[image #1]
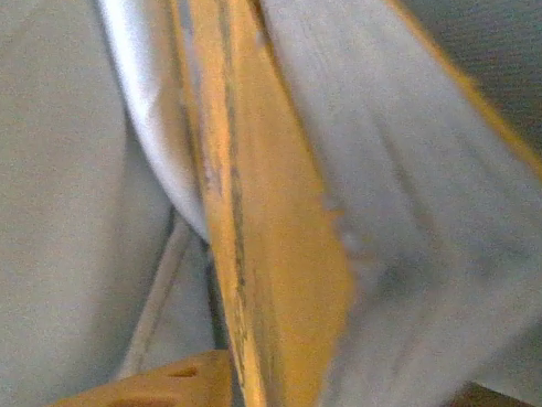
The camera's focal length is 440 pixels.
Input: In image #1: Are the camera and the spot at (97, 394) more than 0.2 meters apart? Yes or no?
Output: No.
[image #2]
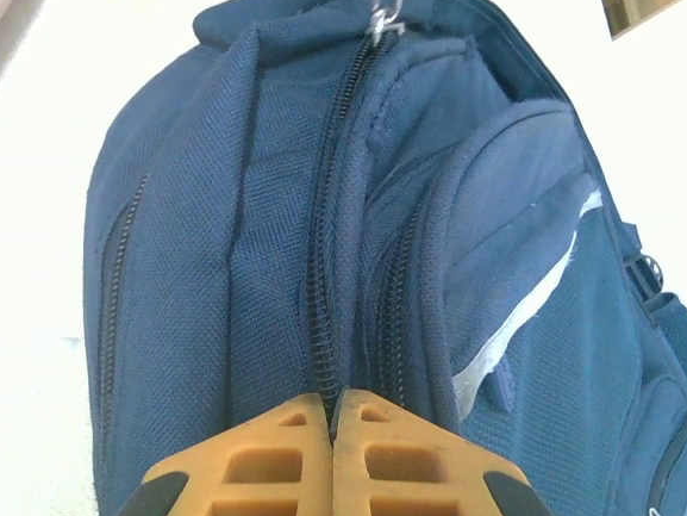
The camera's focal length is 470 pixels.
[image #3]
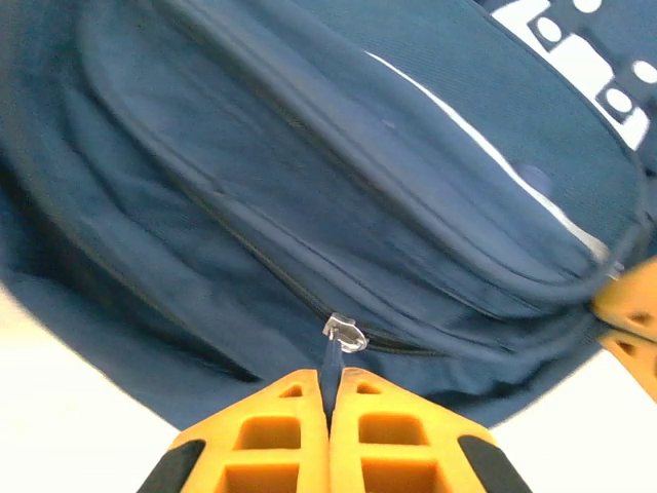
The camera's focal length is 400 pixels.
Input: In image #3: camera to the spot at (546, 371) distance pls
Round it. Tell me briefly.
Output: Roughly 0.17 meters.
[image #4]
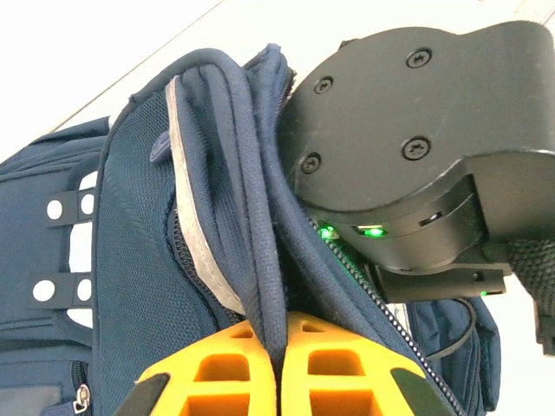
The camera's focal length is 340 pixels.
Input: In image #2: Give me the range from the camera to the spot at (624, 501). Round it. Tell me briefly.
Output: Estimated at 0.22 meters.
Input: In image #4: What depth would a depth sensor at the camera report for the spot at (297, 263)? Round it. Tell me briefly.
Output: 0.08 meters, roughly.
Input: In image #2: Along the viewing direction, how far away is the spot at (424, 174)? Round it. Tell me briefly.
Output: Around 0.14 meters.
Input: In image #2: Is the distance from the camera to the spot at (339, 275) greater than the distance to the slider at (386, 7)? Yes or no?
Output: No.
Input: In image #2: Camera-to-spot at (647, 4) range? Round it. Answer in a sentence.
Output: It's roughly 0.60 meters from the lens.
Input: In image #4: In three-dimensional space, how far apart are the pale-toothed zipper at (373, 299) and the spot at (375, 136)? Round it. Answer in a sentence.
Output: They're about 0.04 meters apart.
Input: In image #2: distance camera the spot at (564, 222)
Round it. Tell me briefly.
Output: About 0.17 meters.
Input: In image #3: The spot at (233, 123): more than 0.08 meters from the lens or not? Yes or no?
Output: Yes.
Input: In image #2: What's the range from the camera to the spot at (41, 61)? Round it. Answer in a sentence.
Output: It's roughly 0.18 meters from the lens.
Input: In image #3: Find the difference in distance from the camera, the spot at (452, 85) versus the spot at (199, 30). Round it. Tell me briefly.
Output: Roughly 0.06 meters.
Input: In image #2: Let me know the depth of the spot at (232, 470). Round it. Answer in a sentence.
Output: The spot at (232, 470) sits about 0.07 meters away.
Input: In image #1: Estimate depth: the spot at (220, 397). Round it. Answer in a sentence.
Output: I'd estimate 0.08 meters.
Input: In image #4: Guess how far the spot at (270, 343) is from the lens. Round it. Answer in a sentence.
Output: The camera is 0.07 meters from the spot at (270, 343).
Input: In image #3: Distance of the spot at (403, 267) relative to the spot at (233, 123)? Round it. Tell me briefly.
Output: Best guess: 0.08 meters.
